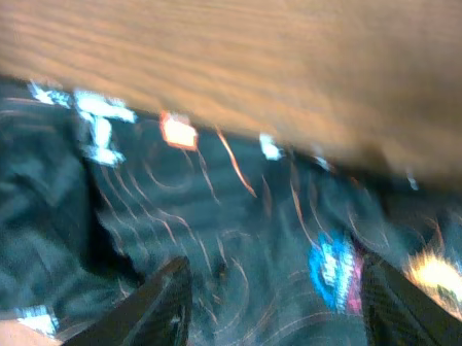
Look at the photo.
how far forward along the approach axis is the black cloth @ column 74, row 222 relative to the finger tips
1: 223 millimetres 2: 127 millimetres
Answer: 2
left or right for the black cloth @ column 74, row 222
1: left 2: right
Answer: 1
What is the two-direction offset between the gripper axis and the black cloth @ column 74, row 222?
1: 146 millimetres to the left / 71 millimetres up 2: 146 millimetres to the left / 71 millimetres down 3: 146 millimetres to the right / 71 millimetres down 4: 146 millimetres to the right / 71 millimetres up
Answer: 2
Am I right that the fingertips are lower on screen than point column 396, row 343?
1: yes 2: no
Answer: 2
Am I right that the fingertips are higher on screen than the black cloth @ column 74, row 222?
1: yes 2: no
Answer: 2
